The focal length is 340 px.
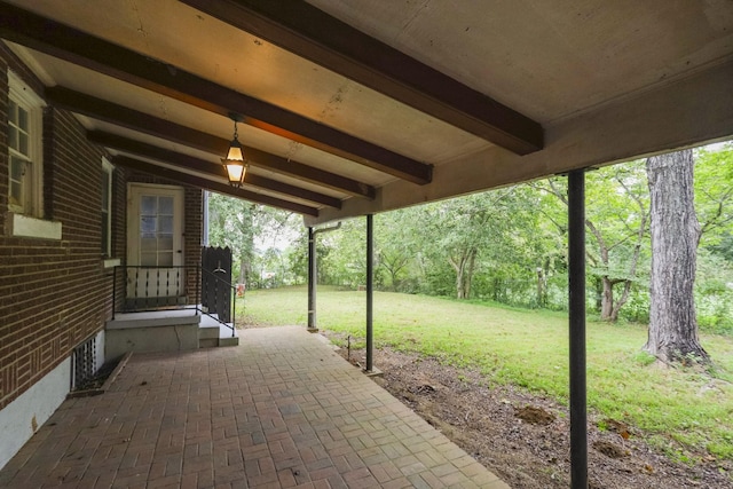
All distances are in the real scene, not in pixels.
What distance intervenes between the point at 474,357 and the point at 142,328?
5.51 meters

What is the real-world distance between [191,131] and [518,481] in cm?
472

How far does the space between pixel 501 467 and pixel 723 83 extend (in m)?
2.96

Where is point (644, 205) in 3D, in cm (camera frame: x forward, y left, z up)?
(850, -687, 96)

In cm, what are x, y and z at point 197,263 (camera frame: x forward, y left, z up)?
(696, 342, -39)

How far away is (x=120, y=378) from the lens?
4375mm

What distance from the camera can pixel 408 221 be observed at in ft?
45.2

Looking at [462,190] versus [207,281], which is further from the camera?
[207,281]

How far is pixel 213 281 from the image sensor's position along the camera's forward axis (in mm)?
7676

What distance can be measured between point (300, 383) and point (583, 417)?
3.20 meters

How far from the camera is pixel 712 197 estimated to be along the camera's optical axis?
7.00m

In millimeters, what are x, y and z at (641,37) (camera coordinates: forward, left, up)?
(1453, -1165, 876)

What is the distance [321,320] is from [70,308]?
589 cm

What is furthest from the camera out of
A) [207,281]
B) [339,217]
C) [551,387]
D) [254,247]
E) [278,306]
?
[254,247]

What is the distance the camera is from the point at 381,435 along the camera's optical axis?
10.4 feet

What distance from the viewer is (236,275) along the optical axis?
16.6m

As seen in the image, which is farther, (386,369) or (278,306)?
(278,306)

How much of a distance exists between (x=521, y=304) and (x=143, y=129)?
13701mm

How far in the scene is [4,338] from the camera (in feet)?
8.34

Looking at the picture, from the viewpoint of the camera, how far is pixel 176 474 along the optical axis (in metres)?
2.56

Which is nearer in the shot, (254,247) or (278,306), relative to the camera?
(278,306)

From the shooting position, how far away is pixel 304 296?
14055mm

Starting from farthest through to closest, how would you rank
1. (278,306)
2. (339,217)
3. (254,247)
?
(254,247) → (278,306) → (339,217)
